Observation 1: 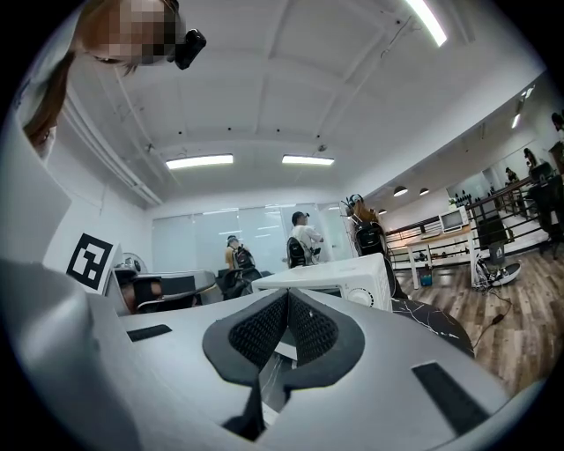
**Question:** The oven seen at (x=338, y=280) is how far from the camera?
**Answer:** approximately 0.26 m

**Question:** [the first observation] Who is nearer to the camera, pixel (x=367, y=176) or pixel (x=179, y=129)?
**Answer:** pixel (x=179, y=129)

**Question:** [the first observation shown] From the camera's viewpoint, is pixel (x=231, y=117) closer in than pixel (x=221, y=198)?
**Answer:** yes

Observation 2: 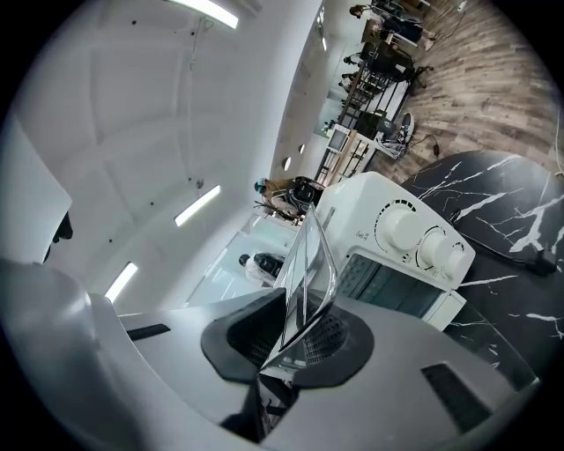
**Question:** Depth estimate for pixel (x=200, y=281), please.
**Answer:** approximately 2.53 m

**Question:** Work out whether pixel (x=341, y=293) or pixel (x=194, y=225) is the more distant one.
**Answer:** pixel (x=194, y=225)

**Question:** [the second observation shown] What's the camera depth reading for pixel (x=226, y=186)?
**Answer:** approximately 3.71 m

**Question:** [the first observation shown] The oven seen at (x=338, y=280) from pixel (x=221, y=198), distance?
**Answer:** approximately 3.62 m

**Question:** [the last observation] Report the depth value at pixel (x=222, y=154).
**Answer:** approximately 3.06 m

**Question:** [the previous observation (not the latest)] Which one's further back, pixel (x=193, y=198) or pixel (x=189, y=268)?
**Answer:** pixel (x=193, y=198)

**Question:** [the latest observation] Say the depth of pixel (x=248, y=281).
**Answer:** approximately 2.81 m

